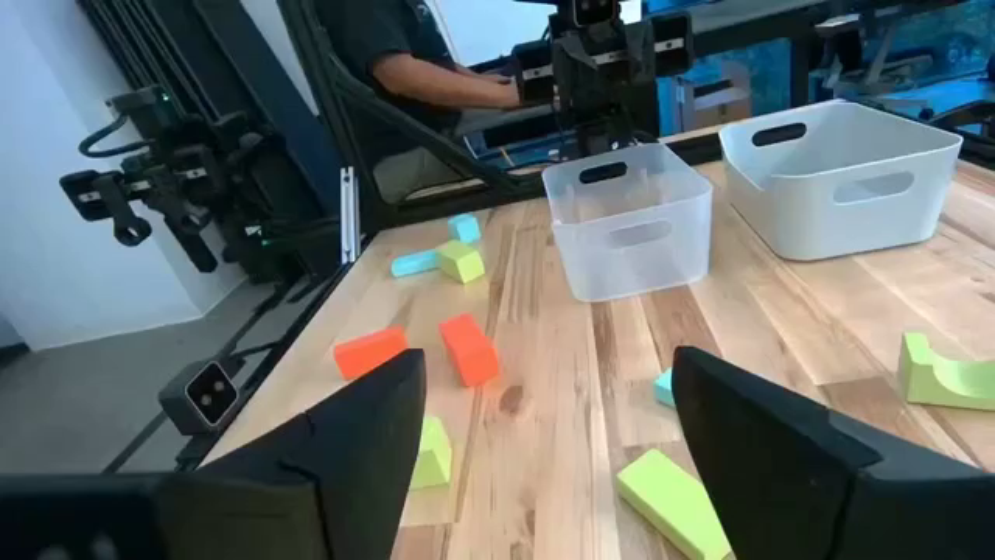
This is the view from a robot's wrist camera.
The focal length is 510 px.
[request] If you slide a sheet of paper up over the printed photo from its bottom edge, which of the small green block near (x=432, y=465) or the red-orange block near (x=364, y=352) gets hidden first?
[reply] The small green block.
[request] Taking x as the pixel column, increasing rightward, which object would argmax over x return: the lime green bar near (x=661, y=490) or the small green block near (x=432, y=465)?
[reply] The lime green bar.
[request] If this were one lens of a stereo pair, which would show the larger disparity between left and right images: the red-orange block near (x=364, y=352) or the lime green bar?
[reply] The lime green bar.
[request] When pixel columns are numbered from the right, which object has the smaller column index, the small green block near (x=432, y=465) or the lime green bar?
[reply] The lime green bar.
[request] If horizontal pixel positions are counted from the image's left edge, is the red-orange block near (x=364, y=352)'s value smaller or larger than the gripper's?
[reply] Smaller.
